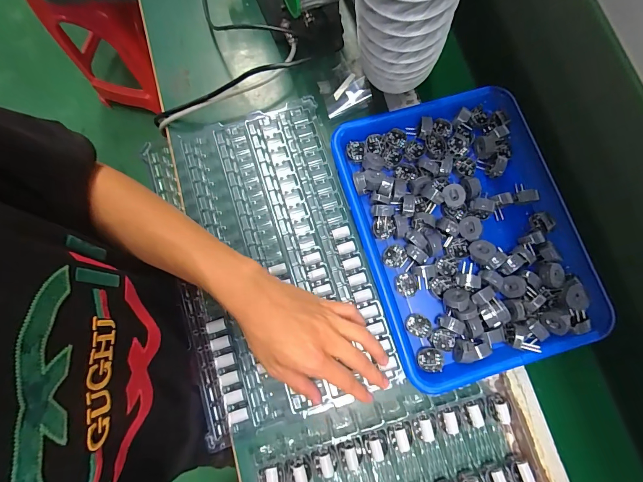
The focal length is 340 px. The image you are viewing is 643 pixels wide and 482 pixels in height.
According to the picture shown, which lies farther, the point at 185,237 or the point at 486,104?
the point at 486,104

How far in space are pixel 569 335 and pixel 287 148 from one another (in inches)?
15.53

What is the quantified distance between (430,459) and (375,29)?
434mm

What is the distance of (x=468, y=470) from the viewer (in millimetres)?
368

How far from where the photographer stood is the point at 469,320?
37.8 centimetres

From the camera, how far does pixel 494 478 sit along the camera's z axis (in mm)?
352

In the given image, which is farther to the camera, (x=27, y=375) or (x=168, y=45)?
(x=168, y=45)

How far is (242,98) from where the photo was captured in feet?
1.53

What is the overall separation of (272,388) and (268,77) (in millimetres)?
384

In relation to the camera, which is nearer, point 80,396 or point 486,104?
point 80,396

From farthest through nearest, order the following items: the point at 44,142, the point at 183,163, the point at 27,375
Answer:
the point at 183,163 → the point at 44,142 → the point at 27,375

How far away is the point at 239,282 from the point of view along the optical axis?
308 millimetres

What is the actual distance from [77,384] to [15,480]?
0.193ft

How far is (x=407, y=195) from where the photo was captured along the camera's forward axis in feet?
1.34

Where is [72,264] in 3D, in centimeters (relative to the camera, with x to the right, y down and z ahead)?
(-18.7, 1.8, 25.3)

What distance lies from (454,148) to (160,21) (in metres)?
0.51

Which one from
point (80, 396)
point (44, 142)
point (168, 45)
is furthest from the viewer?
point (168, 45)

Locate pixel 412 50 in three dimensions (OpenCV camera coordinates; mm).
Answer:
(79, -165, 291)

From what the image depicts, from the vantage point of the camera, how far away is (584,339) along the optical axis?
1.236 feet

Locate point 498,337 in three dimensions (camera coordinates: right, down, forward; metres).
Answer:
(0.198, 0.108, 0.377)

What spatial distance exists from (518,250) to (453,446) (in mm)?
236

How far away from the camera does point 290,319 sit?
301mm

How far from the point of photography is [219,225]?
414mm
